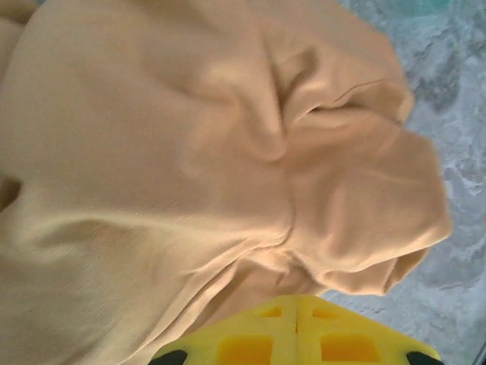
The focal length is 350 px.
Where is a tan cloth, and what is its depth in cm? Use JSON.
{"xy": [211, 157], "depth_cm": 11.1}
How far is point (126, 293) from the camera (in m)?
0.098
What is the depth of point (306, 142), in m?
0.141
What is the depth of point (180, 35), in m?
0.112
